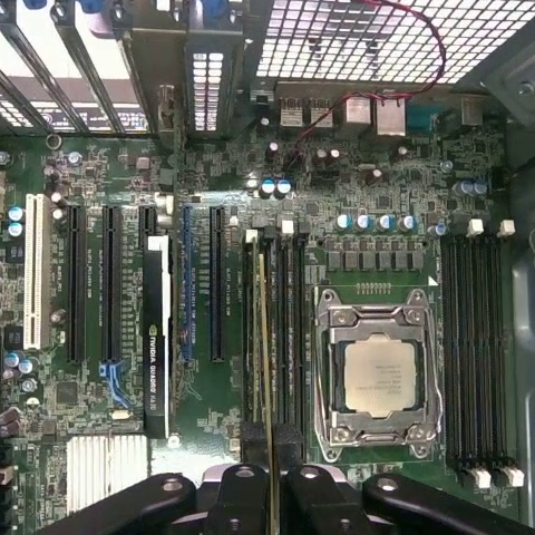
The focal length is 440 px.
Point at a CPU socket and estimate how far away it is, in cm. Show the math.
Location: (377, 392)
Opposite edges: (374, 305), (379, 445)
Size in pixels = √((379 - 374)² + (445 - 305)²) = 140 px
Physical size ≈ 8.3 cm
Distance from the camera = focal length × physical size / size in pixels = 440 × 8.3 / 140 = 26.1 cm
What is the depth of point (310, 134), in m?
0.268
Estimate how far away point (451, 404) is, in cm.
26.8
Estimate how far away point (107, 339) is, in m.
0.255
